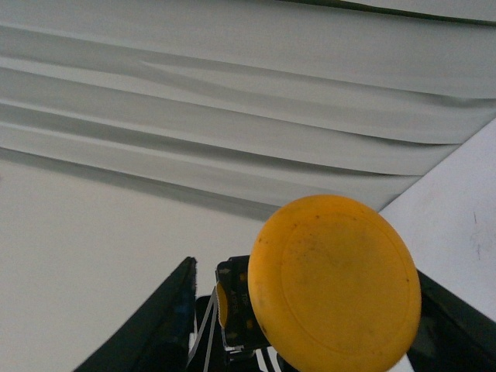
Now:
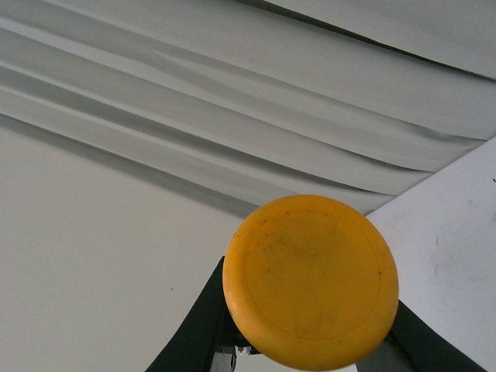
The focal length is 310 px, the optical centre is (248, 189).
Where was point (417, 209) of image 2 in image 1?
[447, 187]
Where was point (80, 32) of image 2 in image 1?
[67, 56]
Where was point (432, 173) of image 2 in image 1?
[459, 144]
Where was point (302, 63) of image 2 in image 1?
[295, 47]
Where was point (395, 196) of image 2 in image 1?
[421, 176]
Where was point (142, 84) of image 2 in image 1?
[137, 98]
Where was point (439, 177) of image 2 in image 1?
[467, 148]
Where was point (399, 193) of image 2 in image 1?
[425, 172]
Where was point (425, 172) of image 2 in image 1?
[450, 145]
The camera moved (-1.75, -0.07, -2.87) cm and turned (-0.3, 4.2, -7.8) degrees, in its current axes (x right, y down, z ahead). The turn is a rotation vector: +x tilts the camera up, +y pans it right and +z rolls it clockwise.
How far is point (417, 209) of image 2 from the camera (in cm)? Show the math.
In image 1: (447, 187)
Lens distortion: small
Corrected for the turn = (447, 187) rotated by (0.3, -4.2, 7.8) degrees = (415, 210)
Shift in x = 415 - 417 = -2 px, too small to triangulate
Depth by eye ≈ 58.4 cm
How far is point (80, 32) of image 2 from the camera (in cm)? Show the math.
In image 1: (67, 56)
Lens distortion: small
Corrected for the turn = (67, 56) rotated by (0.3, -4.2, 7.8) degrees = (56, 22)
Shift in x = 56 - 80 = -24 px
Pixels from centre = 56 - 248 = -192 px
Depth = (focal length · move right - pixels from centre · move ahead) / shift = (310 · (-1.75) - (-192) · (-2.87)) / (-24) = (-542.5 - 551.04) / (-24) = -1093.54 / (-24) = 45.6 cm
